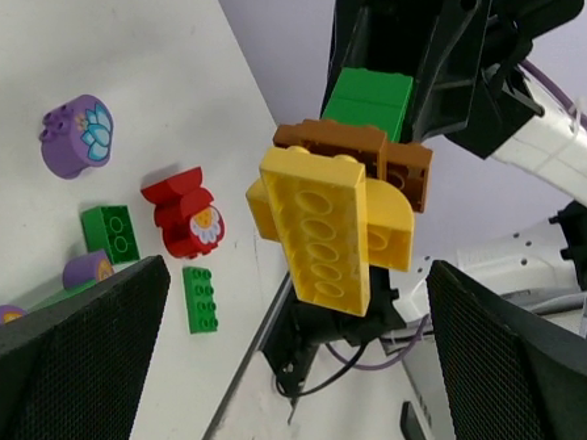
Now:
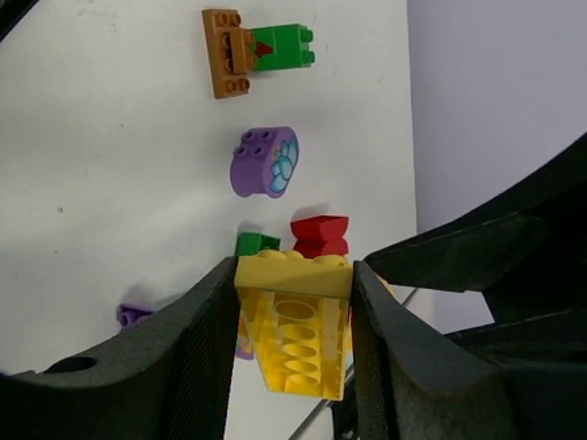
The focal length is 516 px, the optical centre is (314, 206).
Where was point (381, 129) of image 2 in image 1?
[213, 79]
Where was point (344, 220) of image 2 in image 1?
[197, 170]
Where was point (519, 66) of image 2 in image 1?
out of view
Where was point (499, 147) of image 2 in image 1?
hidden
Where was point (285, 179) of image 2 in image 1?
[105, 145]
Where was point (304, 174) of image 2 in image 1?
[137, 141]
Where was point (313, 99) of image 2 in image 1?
[118, 66]
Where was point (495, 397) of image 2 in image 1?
on the gripper
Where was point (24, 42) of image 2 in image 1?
out of view
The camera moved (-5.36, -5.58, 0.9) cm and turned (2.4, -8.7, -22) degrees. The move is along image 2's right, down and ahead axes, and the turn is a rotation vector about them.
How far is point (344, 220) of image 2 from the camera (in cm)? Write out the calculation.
Same point in image 1: (197, 170)
Lens distortion: small
Without the rotation = (197, 170) rotated by (-2.4, 8.7, 22) degrees = (293, 166)
Parallax in y = 166 − 220 = -54 px
Pixels from centre = 166 − 206 = -40 px
Depth = (focal length × move down − pixels from centre × move ahead) / parallax = (516 × (-5.58) − (-40) × 0.9) / (-54) = (-2879.28 − (-36)) / (-54) = -2843.28 / (-54) = 52.7 cm
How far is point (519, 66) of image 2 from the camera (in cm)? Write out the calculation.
Same point in image 1: out of view, so can't triangulate
Depth ≈ 72.8 cm
